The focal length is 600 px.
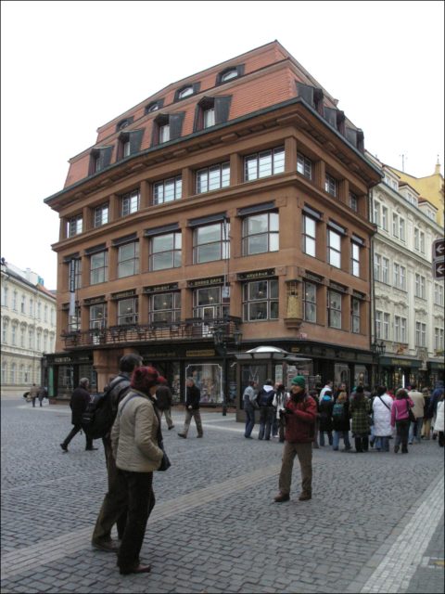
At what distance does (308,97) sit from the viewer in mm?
33375

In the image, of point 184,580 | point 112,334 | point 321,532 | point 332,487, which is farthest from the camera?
point 112,334

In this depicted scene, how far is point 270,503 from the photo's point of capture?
328 inches

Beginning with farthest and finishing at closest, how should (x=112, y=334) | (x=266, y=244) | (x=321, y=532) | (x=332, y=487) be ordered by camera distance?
(x=112, y=334) > (x=266, y=244) > (x=332, y=487) > (x=321, y=532)

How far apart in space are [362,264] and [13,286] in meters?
35.7

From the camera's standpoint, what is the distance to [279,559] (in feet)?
18.8

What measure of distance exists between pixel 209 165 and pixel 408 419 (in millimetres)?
23660

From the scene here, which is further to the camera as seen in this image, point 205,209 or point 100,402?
point 205,209

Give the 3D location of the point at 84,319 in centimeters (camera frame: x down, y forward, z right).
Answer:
(164, 4322, -994)

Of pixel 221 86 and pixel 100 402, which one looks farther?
pixel 221 86

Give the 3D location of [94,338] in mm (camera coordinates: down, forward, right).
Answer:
(2843, 41250, -8848)

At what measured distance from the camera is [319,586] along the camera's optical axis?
502cm

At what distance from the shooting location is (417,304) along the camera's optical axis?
49.3 metres

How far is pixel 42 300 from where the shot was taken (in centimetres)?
745

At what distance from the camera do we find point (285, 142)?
31.7 metres

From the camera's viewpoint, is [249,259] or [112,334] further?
[112,334]

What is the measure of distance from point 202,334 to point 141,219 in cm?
926

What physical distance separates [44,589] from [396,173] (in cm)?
5240

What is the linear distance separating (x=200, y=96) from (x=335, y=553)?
3517 centimetres

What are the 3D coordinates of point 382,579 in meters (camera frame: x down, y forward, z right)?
(2.37, 5.02, 1.34)

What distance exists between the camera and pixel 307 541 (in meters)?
6.38

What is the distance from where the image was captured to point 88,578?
518 cm

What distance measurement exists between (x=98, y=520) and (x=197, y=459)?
7.08m
